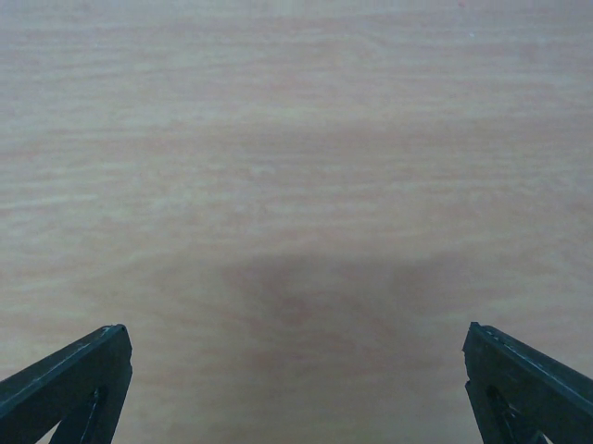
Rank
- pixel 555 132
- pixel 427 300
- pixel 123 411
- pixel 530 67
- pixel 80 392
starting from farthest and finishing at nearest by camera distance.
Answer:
pixel 530 67
pixel 555 132
pixel 427 300
pixel 123 411
pixel 80 392

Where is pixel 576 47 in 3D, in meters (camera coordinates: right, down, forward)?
(0.204, -0.124, 0.260)

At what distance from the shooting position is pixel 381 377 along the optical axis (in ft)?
0.48

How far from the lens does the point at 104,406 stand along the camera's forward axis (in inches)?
3.30

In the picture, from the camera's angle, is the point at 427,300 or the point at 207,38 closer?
the point at 427,300

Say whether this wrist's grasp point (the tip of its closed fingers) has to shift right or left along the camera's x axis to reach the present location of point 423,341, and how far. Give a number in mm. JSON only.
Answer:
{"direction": "right", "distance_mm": 54}

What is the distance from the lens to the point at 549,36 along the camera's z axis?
0.27 m

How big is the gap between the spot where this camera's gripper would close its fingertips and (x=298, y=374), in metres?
0.06

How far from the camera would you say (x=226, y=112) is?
224mm

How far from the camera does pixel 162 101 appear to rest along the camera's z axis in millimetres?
229

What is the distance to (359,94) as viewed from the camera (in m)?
0.23

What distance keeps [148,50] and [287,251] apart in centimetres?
18.8

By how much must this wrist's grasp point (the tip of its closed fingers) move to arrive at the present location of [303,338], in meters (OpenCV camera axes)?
(0.003, 0.016, 0.058)

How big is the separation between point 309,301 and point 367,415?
0.05 m

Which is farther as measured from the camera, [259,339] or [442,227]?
[442,227]

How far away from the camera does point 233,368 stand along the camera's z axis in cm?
14.7

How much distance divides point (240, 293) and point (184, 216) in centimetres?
5.1

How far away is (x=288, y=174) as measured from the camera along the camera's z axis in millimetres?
199

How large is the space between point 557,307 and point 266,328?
12.9 centimetres

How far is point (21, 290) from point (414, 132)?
219 mm

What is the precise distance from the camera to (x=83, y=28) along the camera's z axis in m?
0.27

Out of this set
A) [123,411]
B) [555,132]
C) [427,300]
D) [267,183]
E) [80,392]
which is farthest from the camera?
[555,132]

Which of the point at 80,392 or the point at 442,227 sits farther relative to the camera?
the point at 442,227

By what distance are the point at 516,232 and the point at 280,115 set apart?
0.476ft

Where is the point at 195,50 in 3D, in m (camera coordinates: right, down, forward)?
(-0.070, -0.120, 0.257)

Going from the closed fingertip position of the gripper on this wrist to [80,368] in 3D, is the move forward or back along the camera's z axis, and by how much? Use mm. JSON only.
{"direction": "back", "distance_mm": 21}

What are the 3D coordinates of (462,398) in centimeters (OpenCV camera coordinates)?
(6.6, 7.0, 14.2)
